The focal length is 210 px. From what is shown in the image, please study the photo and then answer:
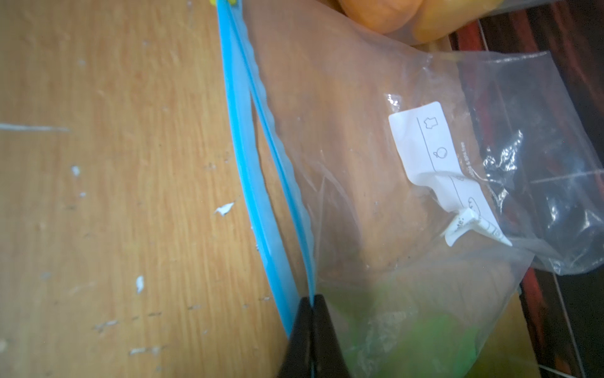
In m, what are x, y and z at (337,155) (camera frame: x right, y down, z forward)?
(0.022, -0.020, 0.142)

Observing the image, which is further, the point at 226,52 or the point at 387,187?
the point at 387,187

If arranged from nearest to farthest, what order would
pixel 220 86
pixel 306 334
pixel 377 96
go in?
pixel 306 334 → pixel 220 86 → pixel 377 96

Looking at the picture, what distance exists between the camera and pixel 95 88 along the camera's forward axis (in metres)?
0.08

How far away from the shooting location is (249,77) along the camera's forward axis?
0.12m

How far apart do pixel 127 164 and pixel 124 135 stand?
11 millimetres

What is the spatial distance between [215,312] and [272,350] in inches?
1.23

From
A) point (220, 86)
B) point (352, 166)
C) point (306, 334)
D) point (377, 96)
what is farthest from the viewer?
point (377, 96)

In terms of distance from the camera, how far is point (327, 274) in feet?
0.40

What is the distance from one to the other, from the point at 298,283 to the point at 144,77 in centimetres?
11.3

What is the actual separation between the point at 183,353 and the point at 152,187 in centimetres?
6.1

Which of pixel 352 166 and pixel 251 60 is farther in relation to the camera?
pixel 352 166

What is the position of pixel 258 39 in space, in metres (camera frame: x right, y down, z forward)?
(-0.028, -0.082, 0.125)

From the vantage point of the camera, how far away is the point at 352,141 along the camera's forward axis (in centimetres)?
15.2

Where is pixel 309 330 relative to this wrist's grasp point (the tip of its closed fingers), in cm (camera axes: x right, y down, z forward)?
(0.1, -0.1, -1.7)

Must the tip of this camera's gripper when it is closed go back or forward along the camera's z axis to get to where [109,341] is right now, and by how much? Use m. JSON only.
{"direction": "back", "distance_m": 0.025}

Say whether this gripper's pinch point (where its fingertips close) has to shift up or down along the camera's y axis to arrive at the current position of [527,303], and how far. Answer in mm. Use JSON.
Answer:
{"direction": "down", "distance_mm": 104}

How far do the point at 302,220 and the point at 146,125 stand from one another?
8.3 centimetres

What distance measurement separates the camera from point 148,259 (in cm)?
8.0

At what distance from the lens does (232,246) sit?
9.6 cm

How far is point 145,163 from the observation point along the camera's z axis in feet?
0.28

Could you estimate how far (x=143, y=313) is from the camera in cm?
7.7

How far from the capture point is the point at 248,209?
103 millimetres

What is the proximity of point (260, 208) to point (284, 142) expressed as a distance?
3.9cm

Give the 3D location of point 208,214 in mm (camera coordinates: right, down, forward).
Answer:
(-43, 11, 94)

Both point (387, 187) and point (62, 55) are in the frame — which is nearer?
point (62, 55)

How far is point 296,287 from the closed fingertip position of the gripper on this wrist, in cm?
1.4
